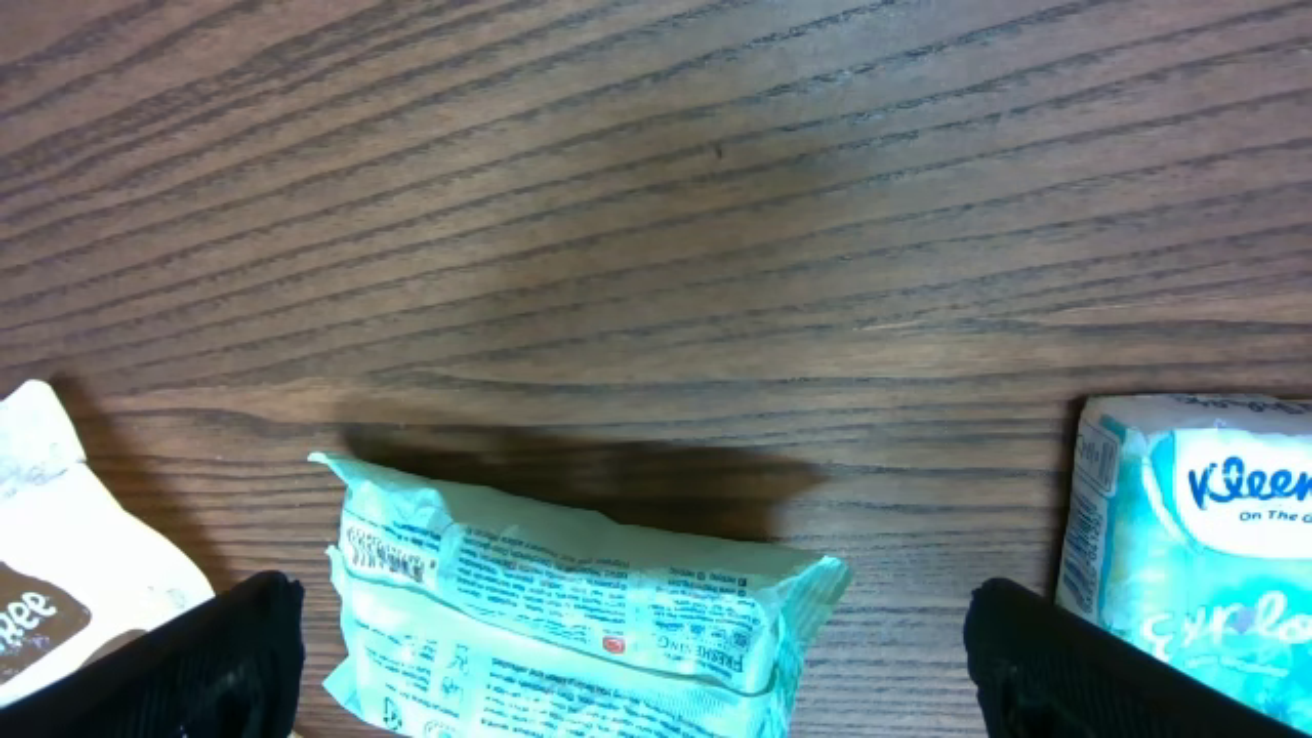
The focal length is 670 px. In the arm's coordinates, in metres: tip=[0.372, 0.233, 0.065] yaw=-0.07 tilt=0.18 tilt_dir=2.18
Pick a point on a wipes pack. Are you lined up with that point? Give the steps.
Wipes pack: pixel (544, 622)
Going straight down, the gripper lands at: (684, 429)
Offset right in the image ≈ -0.029 m
Offset up in the image ≈ -0.038 m
Image right, in the arm's axes = (cos(yaw), sin(yaw)) = (cos(-0.07), sin(-0.07)) = (0.998, -0.070)
Image up, in the arm's axes = (-sin(yaw), cos(yaw)) = (0.070, 0.998)
Move = offset right × image right + offset up × image up = -0.029 × (0.998, -0.070) + (-0.038) × (0.070, 0.998) = (-0.032, -0.036) m
Target = tip + move = (0.372, 0.233) + (-0.032, -0.036) = (0.340, 0.197) m
Distance to move = √((-0.032)² + (-0.036)²) = 0.048 m
Lined up (within 0.02 m)? 0.048 ≥ 0.02, so no
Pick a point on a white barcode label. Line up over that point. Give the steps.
White barcode label: pixel (1095, 443)
Going straight down, the gripper lands at: (684, 429)
Offset right in the image ≈ 0.085 m
Offset up in the image ≈ 0.007 m, after correcting for the viewing angle (in raw pixels, the point is below the landing spot)
Image right, in the arm's axes = (cos(yaw), sin(yaw)) = (cos(-0.07), sin(-0.07)) = (0.998, -0.070)
Image up, in the arm's axes = (-sin(yaw), cos(yaw)) = (0.070, 0.998)
Move = offset right × image right + offset up × image up = 0.085 × (0.998, -0.070) + 0.007 × (0.070, 0.998) = (0.085, 0.001) m
Target = tip + move = (0.372, 0.233) + (0.085, 0.001) = (0.457, 0.234) m
Distance to move = √(0.085² + 0.001²) = 0.085 m
Lined up before moving (within 0.02 m)? 0.085 ≥ 0.02, so no
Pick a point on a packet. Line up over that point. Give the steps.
Packet: pixel (97, 581)
Going straight down, the gripper lands at: (684, 429)
Offset right in the image ≈ -0.169 m
Offset up in the image ≈ -0.054 m
Image right, in the arm's axes = (cos(yaw), sin(yaw)) = (cos(-0.07), sin(-0.07)) = (0.998, -0.070)
Image up, in the arm's axes = (-sin(yaw), cos(yaw)) = (0.070, 0.998)
Move = offset right × image right + offset up × image up = -0.169 × (0.998, -0.070) + (-0.054) × (0.070, 0.998) = (-0.172, -0.042) m
Target = tip + move = (0.372, 0.233) + (-0.172, -0.042) = (0.200, 0.191) m
Distance to move = √((-0.172)² + (-0.042)²) = 0.177 m
Lined up before moving (within 0.02 m)? 0.177 ≥ 0.02, so no
